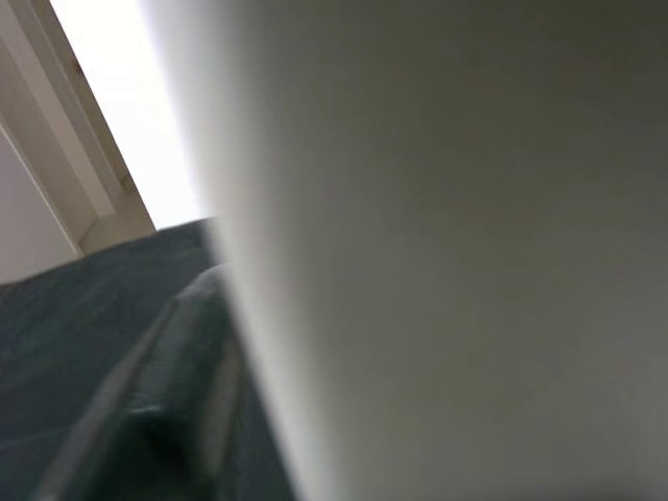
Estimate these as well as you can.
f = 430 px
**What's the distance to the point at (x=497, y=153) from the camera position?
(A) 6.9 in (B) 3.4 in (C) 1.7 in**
C

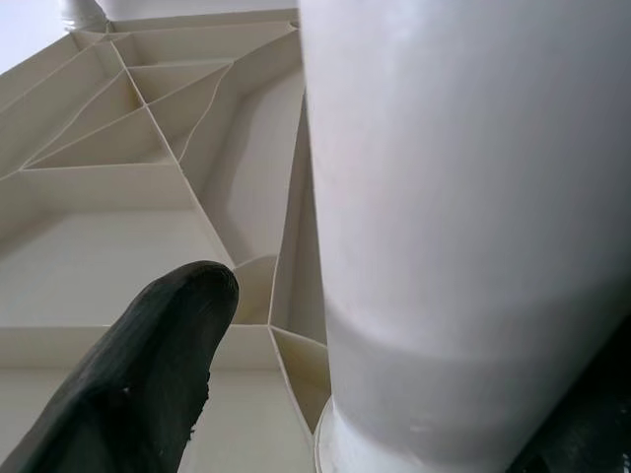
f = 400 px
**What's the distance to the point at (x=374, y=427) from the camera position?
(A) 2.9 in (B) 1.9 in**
A

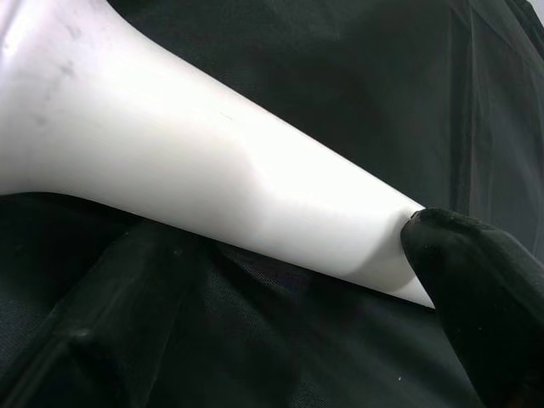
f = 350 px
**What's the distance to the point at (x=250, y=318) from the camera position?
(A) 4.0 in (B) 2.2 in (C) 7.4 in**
A

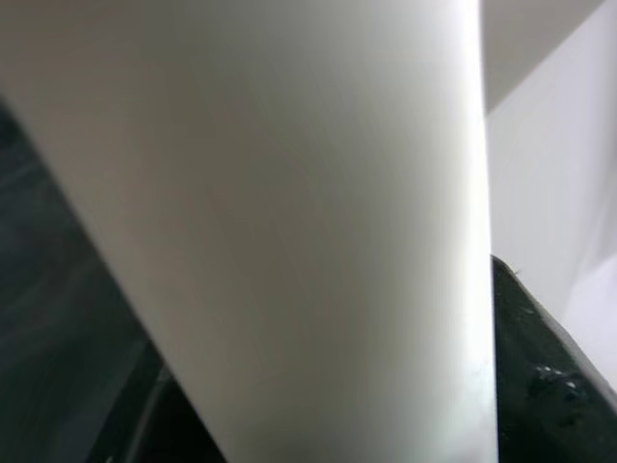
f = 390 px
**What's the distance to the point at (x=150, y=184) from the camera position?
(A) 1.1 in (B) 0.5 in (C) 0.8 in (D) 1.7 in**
D

